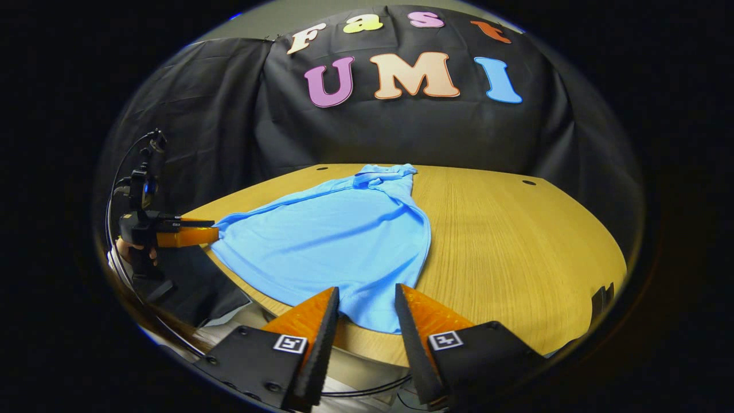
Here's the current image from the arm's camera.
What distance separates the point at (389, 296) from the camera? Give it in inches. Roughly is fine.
6 inches
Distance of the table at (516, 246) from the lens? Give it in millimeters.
175 millimeters
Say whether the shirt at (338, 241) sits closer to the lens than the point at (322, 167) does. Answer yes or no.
yes
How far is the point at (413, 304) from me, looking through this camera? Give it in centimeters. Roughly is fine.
11 centimeters
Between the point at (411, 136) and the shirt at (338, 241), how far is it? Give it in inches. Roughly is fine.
26 inches
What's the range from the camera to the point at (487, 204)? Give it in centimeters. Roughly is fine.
30 centimeters
